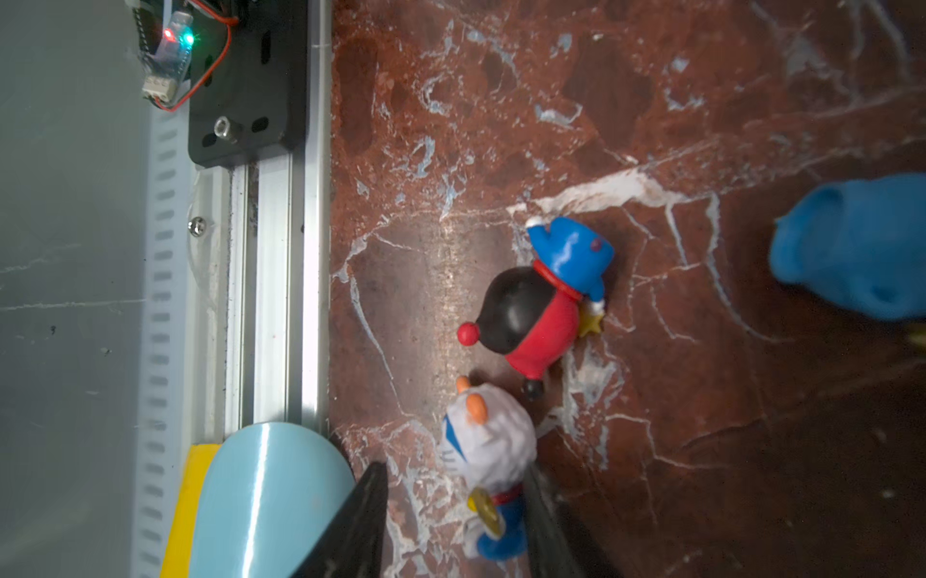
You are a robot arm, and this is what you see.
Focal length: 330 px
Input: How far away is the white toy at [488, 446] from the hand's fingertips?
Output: 1.5 cm, roughly.
